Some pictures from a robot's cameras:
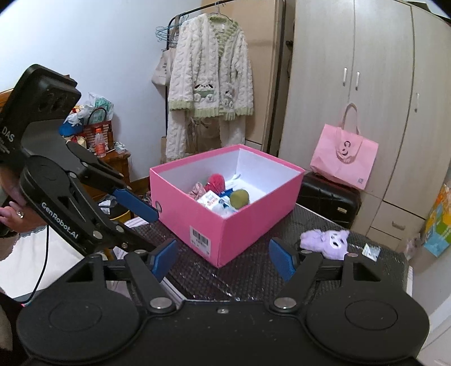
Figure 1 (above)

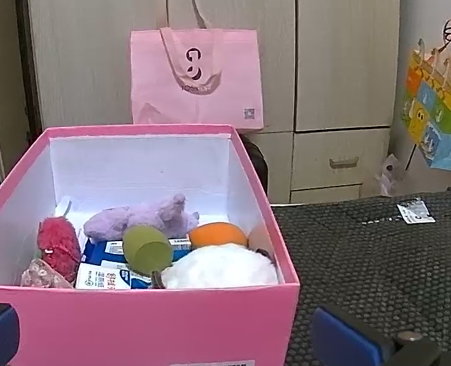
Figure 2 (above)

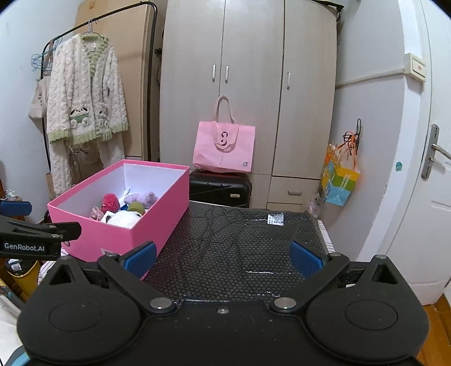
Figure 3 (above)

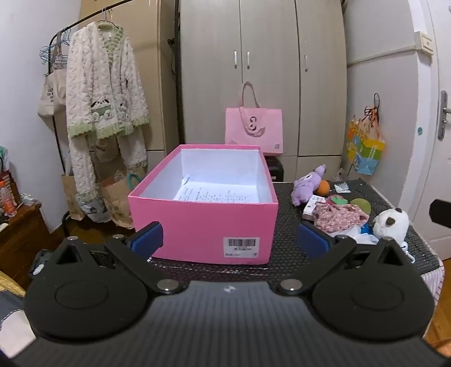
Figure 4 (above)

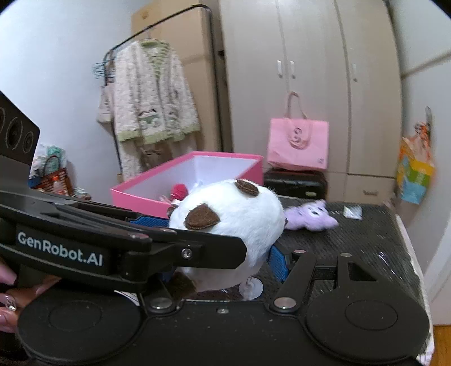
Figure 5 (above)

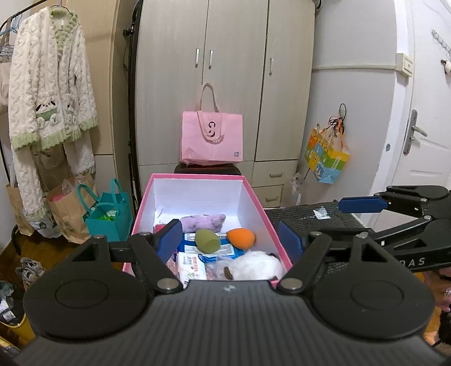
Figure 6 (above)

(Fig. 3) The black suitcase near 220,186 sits 108.3 cm from the camera.
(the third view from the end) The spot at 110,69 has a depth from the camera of 90.2 cm.
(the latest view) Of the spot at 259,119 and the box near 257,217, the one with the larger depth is the spot at 259,119.
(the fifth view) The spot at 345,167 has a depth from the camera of 106.7 cm.
